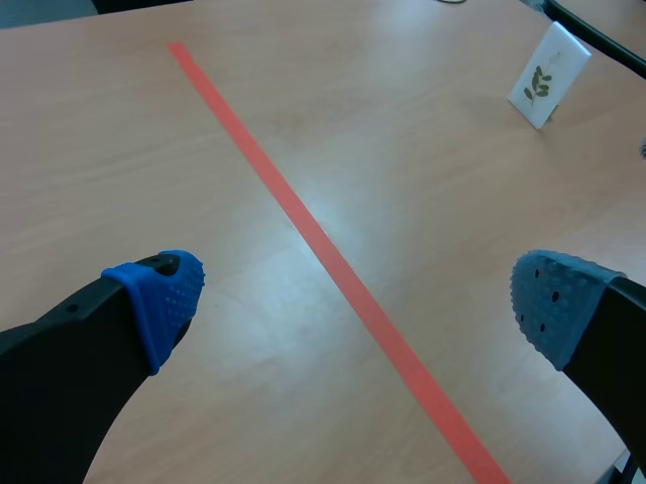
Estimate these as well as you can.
1. i need the depth for point (434,195)
37.4 centimeters
2. i need the depth for point (609,85)
50.9 centimeters
3. i need the depth for point (301,98)
42.5 centimeters
4. i need the depth for point (246,33)
47.7 centimeters
